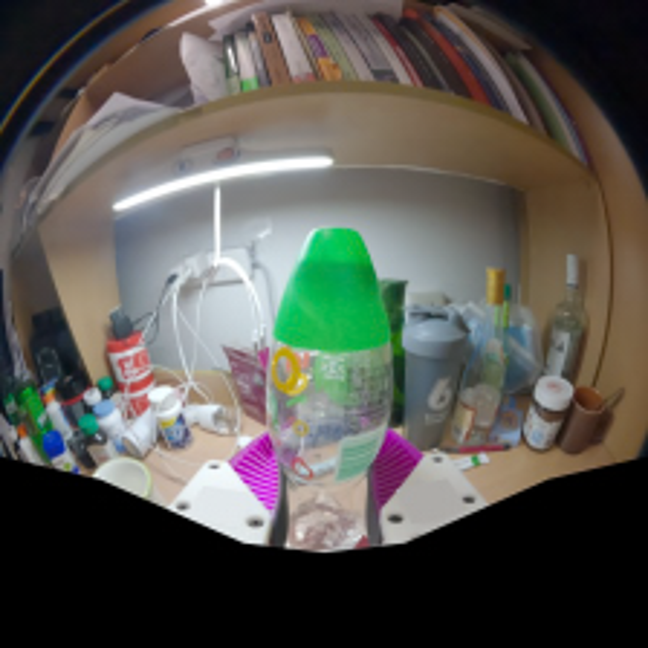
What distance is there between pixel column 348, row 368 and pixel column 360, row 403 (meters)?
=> 0.014
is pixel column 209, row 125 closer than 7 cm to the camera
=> no
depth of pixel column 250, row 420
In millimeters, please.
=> 452
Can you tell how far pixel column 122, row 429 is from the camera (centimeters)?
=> 30.8
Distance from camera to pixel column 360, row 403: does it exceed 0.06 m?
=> yes
